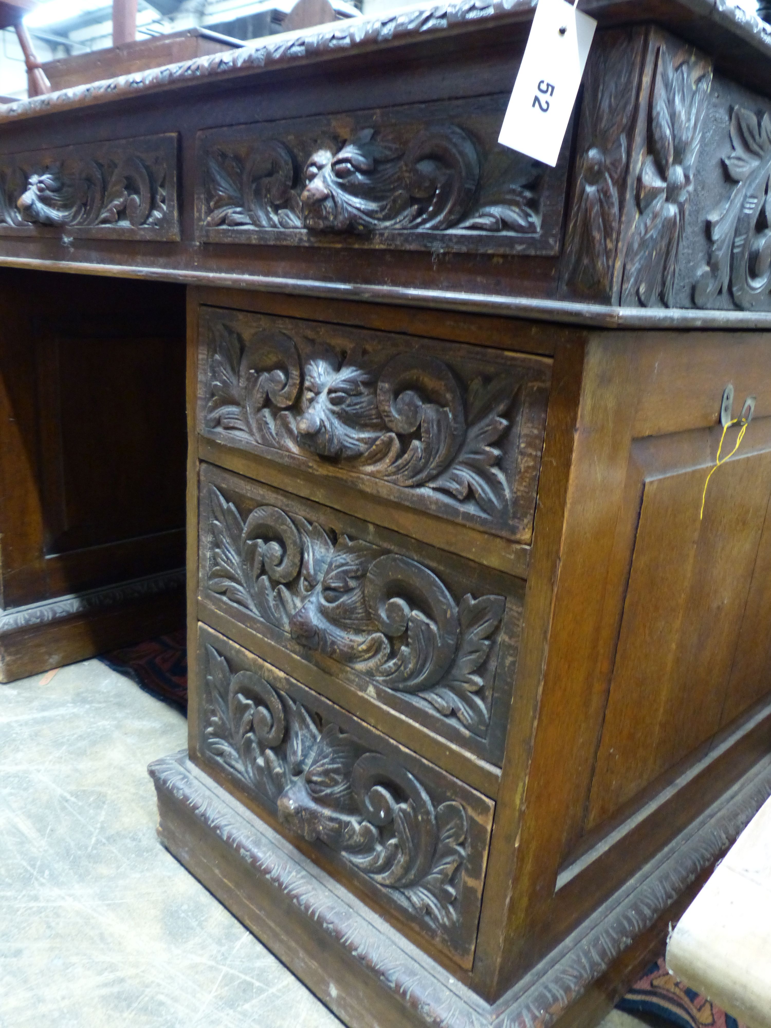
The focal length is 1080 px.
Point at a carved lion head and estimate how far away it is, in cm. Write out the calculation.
Location: (339, 407)
Edge pixels: (333, 355), (340, 456)
Apparent size = sqrt((340 - 333)^2 + (456 - 355)^2) = 101 px
Actual size ≈ 9.9 cm
Depth = focal length * actual size / apparent size = 1080 * 9.9 / 101 = 105.9 cm
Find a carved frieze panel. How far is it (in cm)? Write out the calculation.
Location: (382, 181)
Edge pixels: (200, 178), (563, 187)
Apparent size = sqrt((563 - 200)^2 + (187 - 178)^2) = 363 px
Actual size ≈ 32.5 cm
Depth = focal length * actual size / apparent size = 1080 * 32.5 / 363 = 96.7 cm
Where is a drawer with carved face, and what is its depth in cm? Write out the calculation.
Location: (383, 414)
Edge pixels: (201, 362), (540, 458)
Apparent size = sqrt((540 - 201)^2 + (458 - 362)^2) = 352 px
Actual size ≈ 33.5 cm
Depth = focal length * actual size / apparent size = 1080 * 33.5 / 352 = 102.8 cm
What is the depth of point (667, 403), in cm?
99.0
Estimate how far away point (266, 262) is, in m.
1.089
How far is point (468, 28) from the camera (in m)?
0.857
